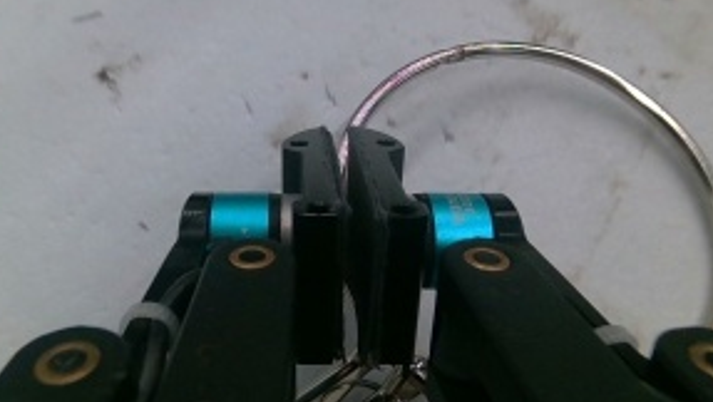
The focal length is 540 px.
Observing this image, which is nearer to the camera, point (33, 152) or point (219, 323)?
point (219, 323)

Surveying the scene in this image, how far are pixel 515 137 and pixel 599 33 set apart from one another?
0.138 ft

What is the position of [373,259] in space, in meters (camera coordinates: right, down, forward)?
(0.002, 0.009, 0.084)

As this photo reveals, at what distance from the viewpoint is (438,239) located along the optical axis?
0.281 ft

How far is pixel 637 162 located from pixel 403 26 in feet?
0.217

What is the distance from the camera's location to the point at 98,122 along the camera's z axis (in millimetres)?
127

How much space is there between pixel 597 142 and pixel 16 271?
0.453ft

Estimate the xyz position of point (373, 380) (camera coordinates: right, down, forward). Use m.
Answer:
(0.003, 0.031, 0.095)

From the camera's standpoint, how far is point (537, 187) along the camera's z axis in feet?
0.428

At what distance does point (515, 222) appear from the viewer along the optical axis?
0.088m

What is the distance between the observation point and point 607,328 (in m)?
0.072

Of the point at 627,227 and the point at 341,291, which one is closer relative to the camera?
the point at 341,291

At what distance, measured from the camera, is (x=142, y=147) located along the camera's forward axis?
0.126m

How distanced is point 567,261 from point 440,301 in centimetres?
5.7

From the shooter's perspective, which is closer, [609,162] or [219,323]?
[219,323]

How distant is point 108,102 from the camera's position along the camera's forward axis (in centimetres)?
13.0

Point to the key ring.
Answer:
(632, 120)

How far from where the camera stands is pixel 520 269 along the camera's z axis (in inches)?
2.94
